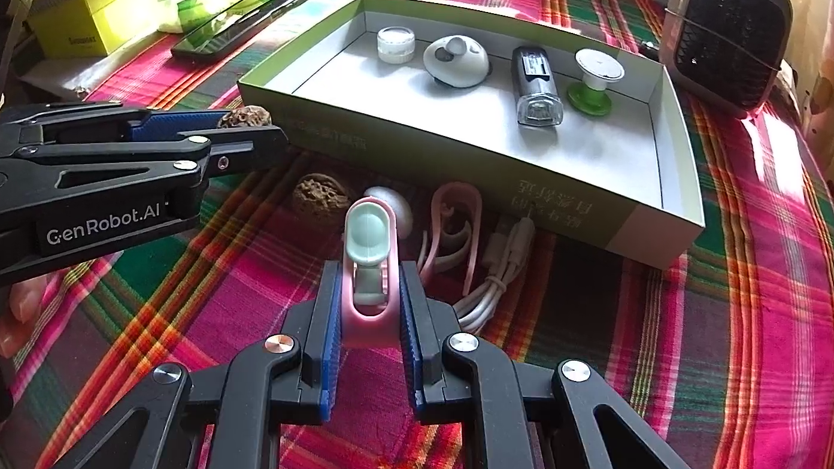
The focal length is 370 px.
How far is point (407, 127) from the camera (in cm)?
15.2
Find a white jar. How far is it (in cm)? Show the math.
Pixel: (396, 45)
Edge pixels: (376, 45), (415, 45)
Size in the image = 415 - 376 = 39 px
Physical size ~ 2.7 cm
Distance = focal length * physical size / size in the image = 370 * 2.7 / 39 = 25.6 cm
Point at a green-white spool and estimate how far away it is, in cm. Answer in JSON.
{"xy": [594, 84], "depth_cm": 19.2}
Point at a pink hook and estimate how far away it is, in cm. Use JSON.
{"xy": [455, 227], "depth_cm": 14.9}
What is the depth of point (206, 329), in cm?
13.7
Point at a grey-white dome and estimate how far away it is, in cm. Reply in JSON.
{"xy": [455, 61], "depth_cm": 22.3}
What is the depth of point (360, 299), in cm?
10.7
